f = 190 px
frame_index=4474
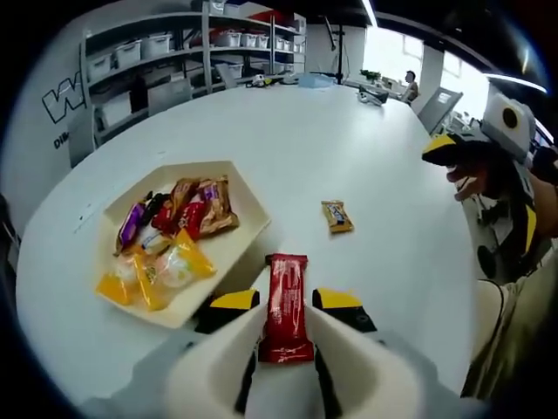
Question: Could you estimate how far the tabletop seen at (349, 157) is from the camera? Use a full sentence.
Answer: The estimated depth of the tabletop seen at (349, 157) from the camera is 30.0cm.

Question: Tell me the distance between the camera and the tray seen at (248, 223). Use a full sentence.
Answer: From the look of it, the tray seen at (248, 223) is 17.8cm from the camera.

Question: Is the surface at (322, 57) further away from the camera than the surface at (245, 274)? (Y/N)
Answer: Y

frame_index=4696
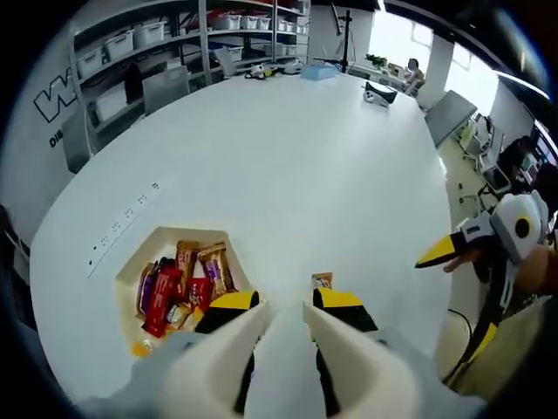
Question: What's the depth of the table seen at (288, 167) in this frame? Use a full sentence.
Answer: From where the picture was taken, the table seen at (288, 167) is about 35.8cm away.

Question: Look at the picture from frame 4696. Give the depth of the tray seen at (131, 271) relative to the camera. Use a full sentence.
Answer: The tray seen at (131, 271) lies at roughly 18.7cm from the camera.

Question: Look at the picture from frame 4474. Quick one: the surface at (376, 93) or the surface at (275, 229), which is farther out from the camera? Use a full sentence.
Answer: Of the surface at (275, 229) and the surface at (376, 93), the one with the larger depth is the surface at (376, 93).

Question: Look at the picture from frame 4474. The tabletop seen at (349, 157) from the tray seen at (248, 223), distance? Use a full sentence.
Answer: A string stretched from the tabletop seen at (349, 157) to the tray seen at (248, 223) would measure 21.9cm.

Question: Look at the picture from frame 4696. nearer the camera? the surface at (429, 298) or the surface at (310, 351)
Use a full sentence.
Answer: Between the surface at (429, 298) and the surface at (310, 351), the one closer to the camera is the surface at (310, 351).

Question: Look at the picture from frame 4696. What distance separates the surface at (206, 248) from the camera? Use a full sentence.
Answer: In camera coordinates, the surface at (206, 248) has a depth of 22.9cm.

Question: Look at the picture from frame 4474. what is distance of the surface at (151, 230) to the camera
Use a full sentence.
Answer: The distance from the camera to the surface at (151, 230) is 16.9cm.

